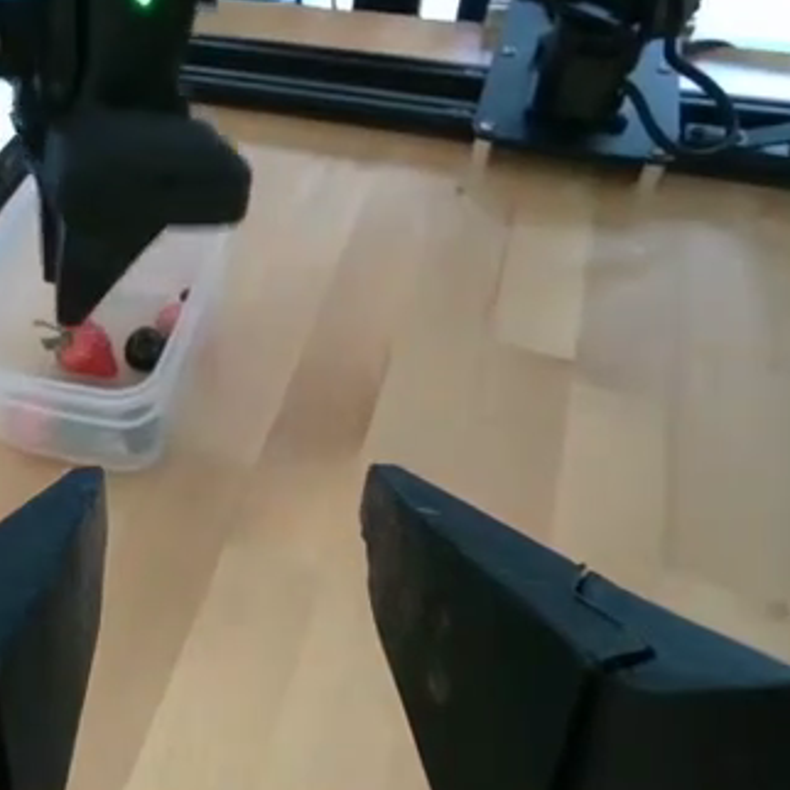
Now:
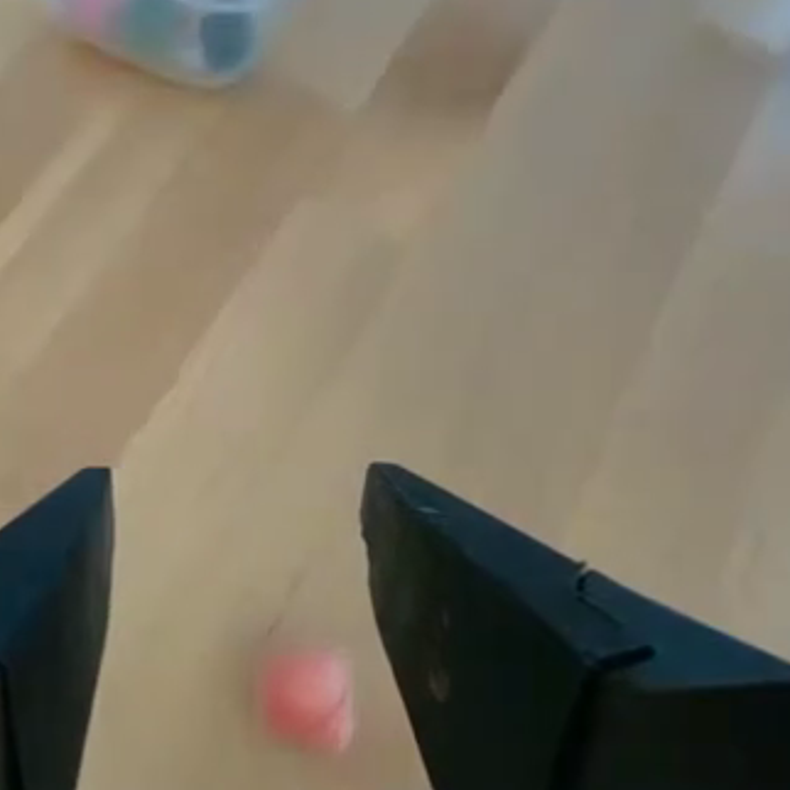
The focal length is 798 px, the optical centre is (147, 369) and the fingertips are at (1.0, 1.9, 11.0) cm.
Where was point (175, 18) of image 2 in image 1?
[95, 432]
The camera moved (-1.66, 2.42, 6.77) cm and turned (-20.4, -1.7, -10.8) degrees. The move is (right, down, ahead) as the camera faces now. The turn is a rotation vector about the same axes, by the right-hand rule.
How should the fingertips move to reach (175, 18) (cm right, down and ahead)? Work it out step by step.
Match in image 1: (95, 432)
Lens distortion: small
Without the rotation = (95, 432) rotated by (20.4, 1.7, 10.8) degrees = (134, 135)
Parallax in y = 135 − 18 = 117 px
Pixels from centre = 135 − 369 = -234 px
Depth = (focal length × move down − pixels from centre × move ahead) ÷ parallax = (798 × 2.42 − (-234) × 6.77) ÷ 117 = (1931.16 − (-1584.18)) ÷ 117 = 3515.34 ÷ 117 = 30.0 cm
Right of the camera = (x − centre x) × depth ÷ focal length = (175 − 147) × 30.0 ÷ 798 = 1.1 cm
Down from the camera = (y − centre y) × depth ÷ focal length = (18 − 369) × 30.0 ÷ 798 = -13.2 cm
From the fingertips = (right, down, depth) − fingertips = (1.1, -13.2, 30.0) − (1.0, 1.9, 11.0) = (0.1, -15.1, 19.0) cm
Between the fingers? no
